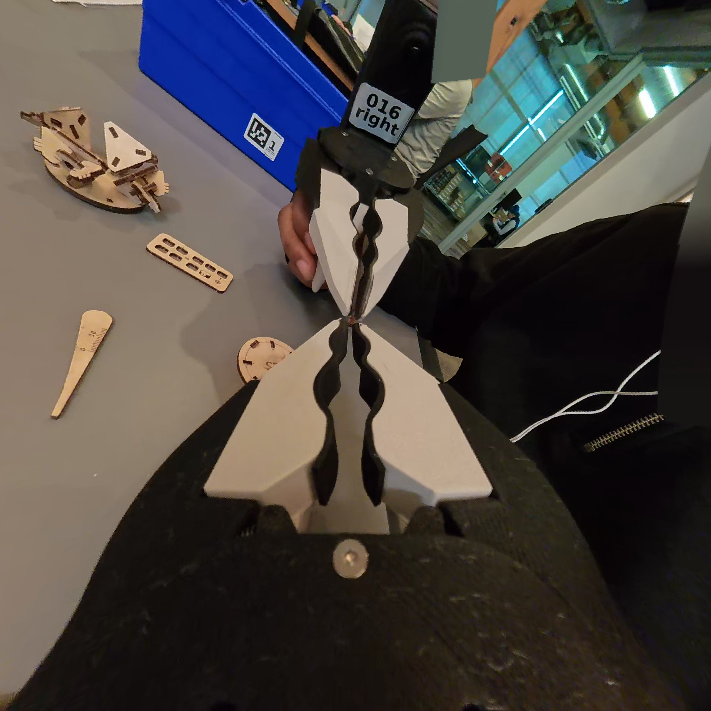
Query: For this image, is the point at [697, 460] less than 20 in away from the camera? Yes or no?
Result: yes
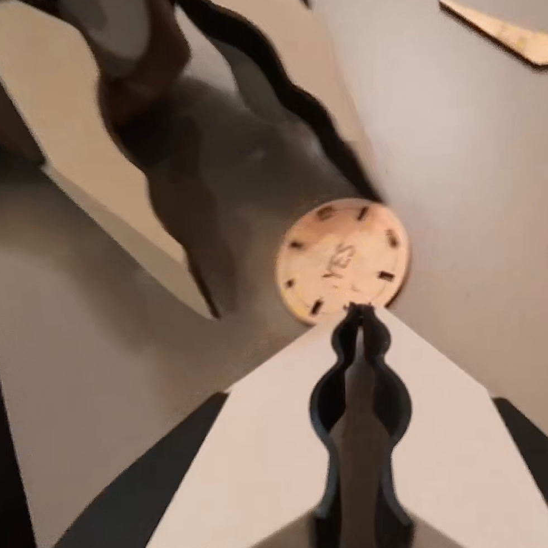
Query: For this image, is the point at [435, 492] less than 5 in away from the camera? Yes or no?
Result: yes
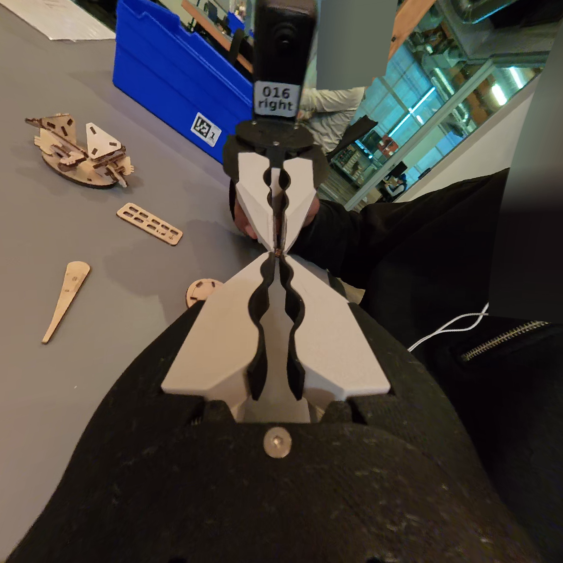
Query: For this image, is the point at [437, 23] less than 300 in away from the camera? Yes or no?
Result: yes
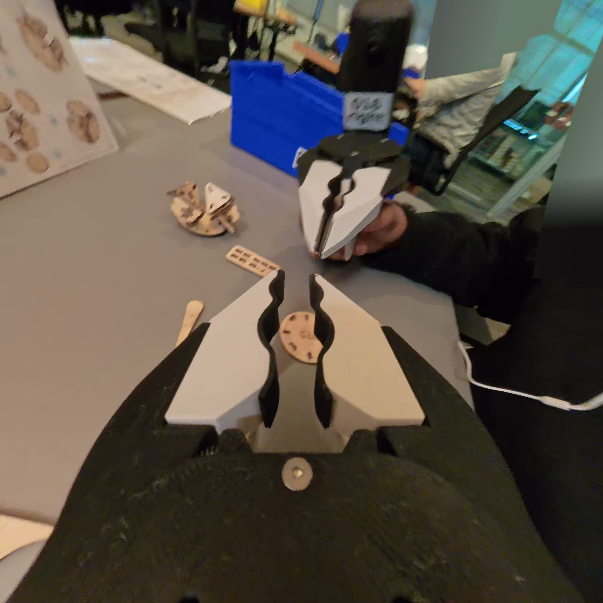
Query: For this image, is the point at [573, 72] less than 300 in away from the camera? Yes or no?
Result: yes
